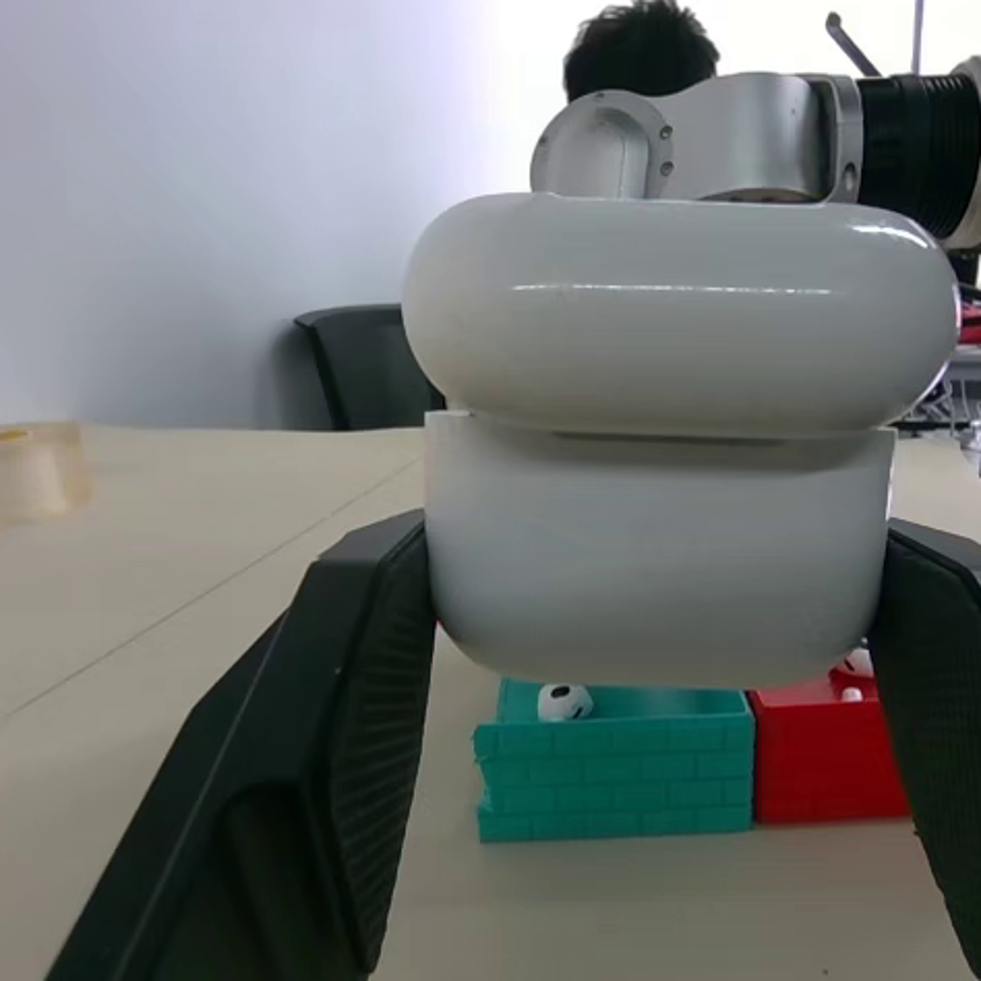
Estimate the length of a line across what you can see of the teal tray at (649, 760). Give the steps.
True size ≈ 7.3 cm
Edges: (477, 760), (754, 760)
Size in the image = 754 − 477 = 277 px
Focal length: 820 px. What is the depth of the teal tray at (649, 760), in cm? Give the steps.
Depth = focal length × true size / size in the image = 820 × 7.3 / 277 = 21.6 cm
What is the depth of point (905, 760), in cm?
8.5
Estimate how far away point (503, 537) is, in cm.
8.6
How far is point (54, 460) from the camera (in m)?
0.554
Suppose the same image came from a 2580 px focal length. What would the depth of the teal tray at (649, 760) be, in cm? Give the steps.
Depth = focal length × true size / size in the image = 2580 × 7.3 / 277 = 68.0 cm
